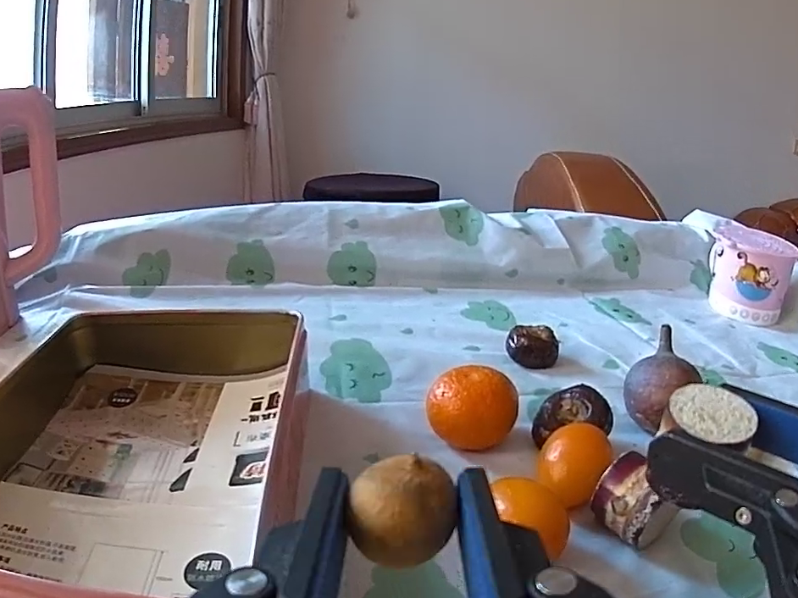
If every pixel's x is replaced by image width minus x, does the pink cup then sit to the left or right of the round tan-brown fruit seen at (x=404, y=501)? left
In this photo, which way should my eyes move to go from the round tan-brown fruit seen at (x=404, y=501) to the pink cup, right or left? right
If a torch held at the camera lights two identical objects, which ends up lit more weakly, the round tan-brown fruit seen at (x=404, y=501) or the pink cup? the pink cup
